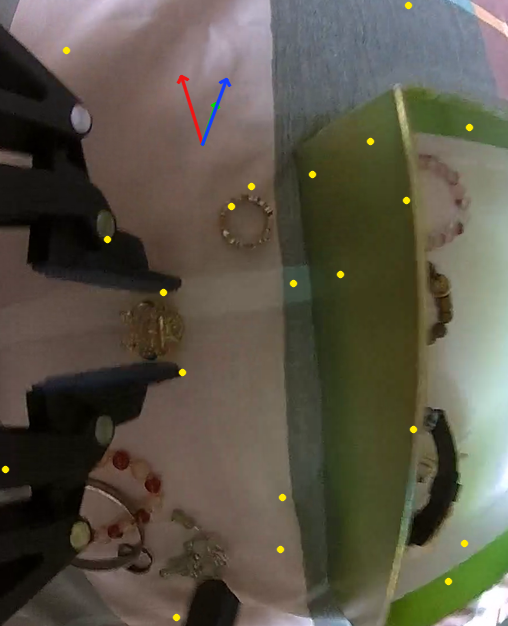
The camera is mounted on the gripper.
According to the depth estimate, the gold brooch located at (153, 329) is 13.1 centimeters from the camera.
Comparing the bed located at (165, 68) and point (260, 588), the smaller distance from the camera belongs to the bed located at (165, 68).
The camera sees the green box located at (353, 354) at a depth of 11.8 centimeters.
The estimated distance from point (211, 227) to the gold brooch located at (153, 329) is 4.5 centimeters.
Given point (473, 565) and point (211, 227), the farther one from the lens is point (473, 565).
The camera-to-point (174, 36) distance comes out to 11.1 centimeters.
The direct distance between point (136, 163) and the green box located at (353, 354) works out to 10.7 centimeters.
